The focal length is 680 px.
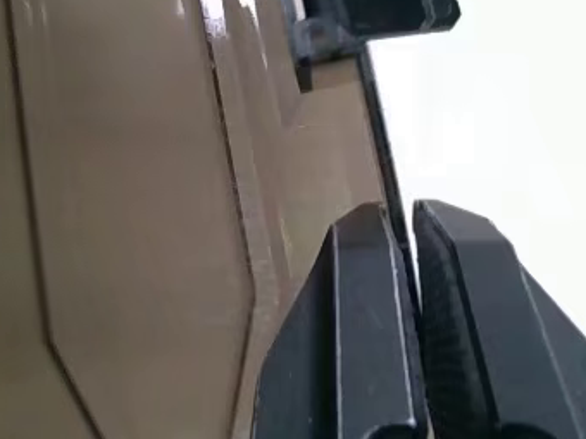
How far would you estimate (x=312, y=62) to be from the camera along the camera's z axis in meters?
0.106

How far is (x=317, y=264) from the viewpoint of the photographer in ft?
0.258

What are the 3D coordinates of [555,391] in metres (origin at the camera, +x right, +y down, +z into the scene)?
(0.024, 0.016, 0.063)

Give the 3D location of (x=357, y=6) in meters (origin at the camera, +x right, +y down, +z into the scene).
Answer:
(0.010, -0.033, 0.104)

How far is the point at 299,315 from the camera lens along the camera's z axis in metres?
0.073

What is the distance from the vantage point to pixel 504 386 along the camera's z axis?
2.48 inches

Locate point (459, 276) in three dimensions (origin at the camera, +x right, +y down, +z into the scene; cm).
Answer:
(1.8, 0.6, 7.4)

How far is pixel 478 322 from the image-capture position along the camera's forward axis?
0.068 metres

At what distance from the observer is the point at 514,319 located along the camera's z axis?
6.9 centimetres

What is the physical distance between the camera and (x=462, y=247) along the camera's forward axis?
7.8 cm

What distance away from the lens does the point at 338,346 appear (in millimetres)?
68

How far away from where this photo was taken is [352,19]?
0.104 m
